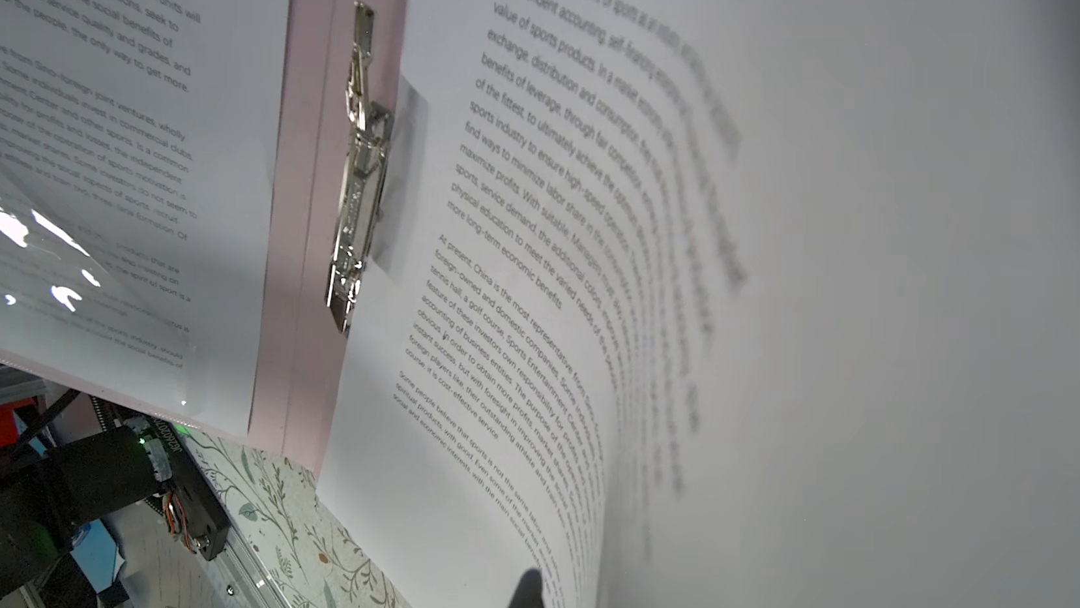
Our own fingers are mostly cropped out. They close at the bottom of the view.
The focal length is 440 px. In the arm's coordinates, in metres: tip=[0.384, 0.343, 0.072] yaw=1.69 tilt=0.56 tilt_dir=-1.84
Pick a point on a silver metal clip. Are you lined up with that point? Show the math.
Silver metal clip: pixel (369, 116)
Going straight down, the gripper lands at: (653, 468)
Offset right in the picture ≈ -0.102 m
Offset up in the picture ≈ 0.105 m
Picture right, in the arm's axes = (cos(yaw), sin(yaw)) = (cos(1.69), sin(1.69)) = (-0.119, 0.993)
Picture up, in the arm's axes = (-sin(yaw), cos(yaw)) = (-0.993, -0.119)
Move = offset right * picture right + offset up * picture up = -0.102 * (-0.119, 0.993) + 0.105 * (-0.993, -0.119) = (-0.092, -0.114) m
New position = tip + move = (0.384, 0.343) + (-0.092, -0.114) = (0.292, 0.229) m
Distance to move = sqrt((-0.092)^2 + (-0.114)^2) = 0.146 m
Lined up (within 0.02 m)? 0.146 >= 0.02, so no
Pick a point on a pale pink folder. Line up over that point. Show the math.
Pale pink folder: pixel (300, 339)
Going straight down, the gripper lands at: (653, 468)
Offset right in the picture ≈ -0.190 m
Offset up in the picture ≈ 0.016 m
Picture right, in the arm's axes = (cos(yaw), sin(yaw)) = (cos(1.69), sin(1.69)) = (-0.119, 0.993)
Picture up, in the arm's axes = (-sin(yaw), cos(yaw)) = (-0.993, -0.119)
Move = offset right * picture right + offset up * picture up = -0.190 * (-0.119, 0.993) + 0.016 * (-0.993, -0.119) = (0.007, -0.191) m
New position = tip + move = (0.384, 0.343) + (0.007, -0.191) = (0.391, 0.152) m
Distance to move = sqrt(0.007^2 + (-0.191)^2) = 0.191 m
Lined up before moving (within 0.02 m)? 0.191 >= 0.02, so no
